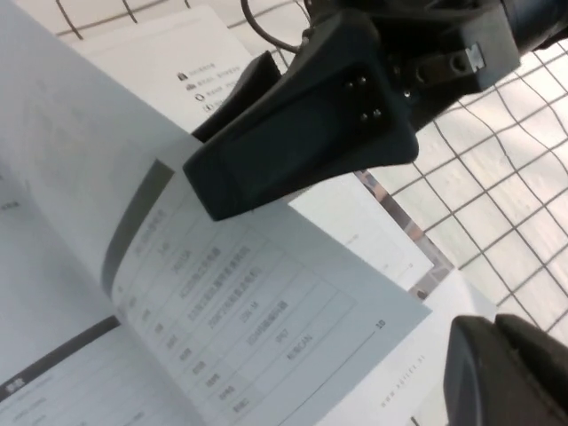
**In this picture, how far from the camera is the spot at pixel (74, 280)? I need it in mm. Number only.**
350

**With the spot at pixel (377, 74) as zero, what's the depth of the spot at pixel (404, 230)? I need it in mm. Number only.**
274

**Say the depth of the spot at pixel (19, 330). I need it in mm. Number only.**
323

**depth check: the spot at pixel (93, 344) vs the spot at pixel (427, 407), which is farther**
spot at pixel (427, 407)

